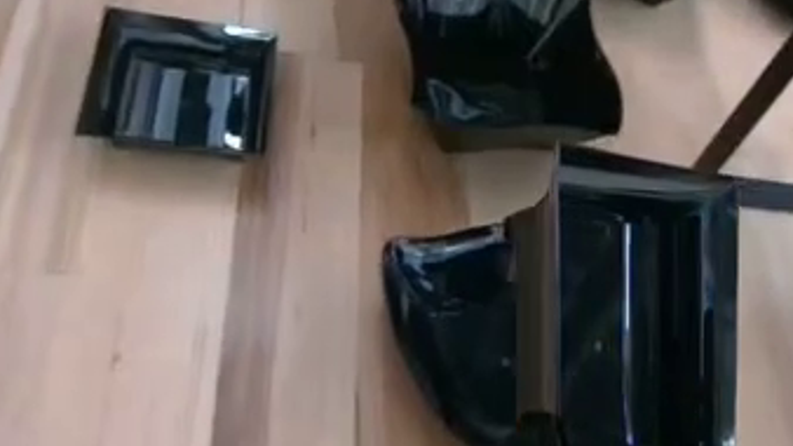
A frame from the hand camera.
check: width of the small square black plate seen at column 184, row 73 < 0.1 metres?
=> Yep.
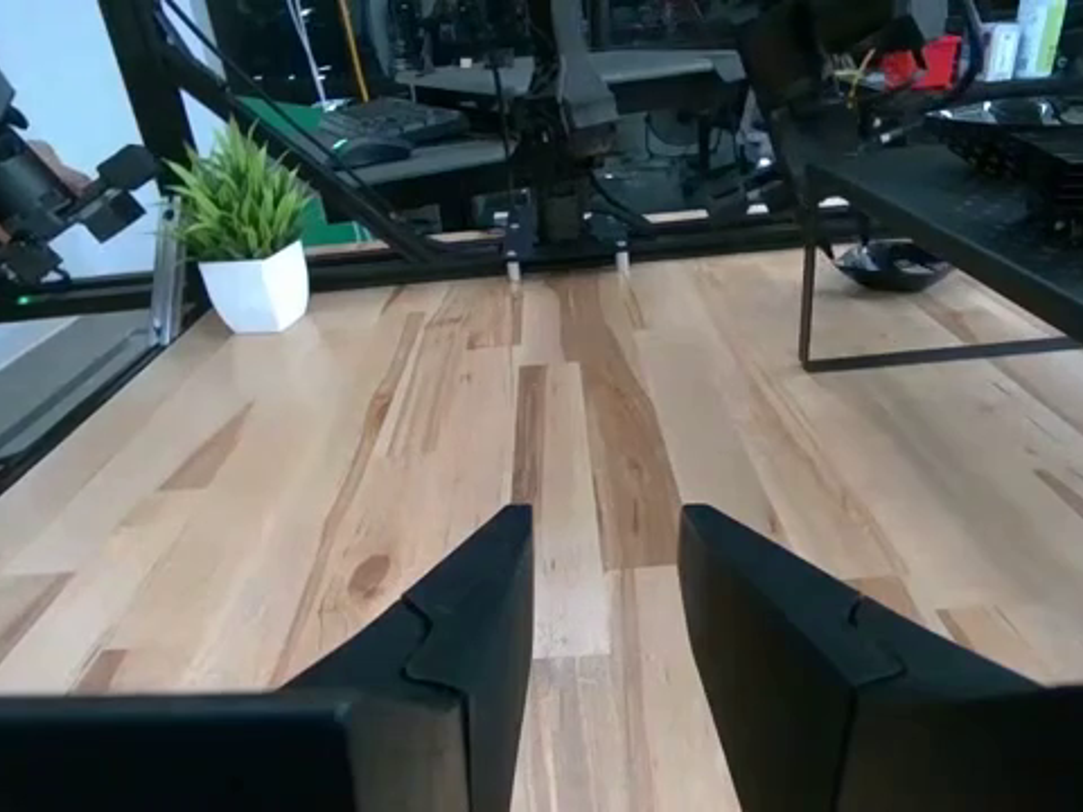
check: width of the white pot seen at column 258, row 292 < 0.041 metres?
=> Nope.
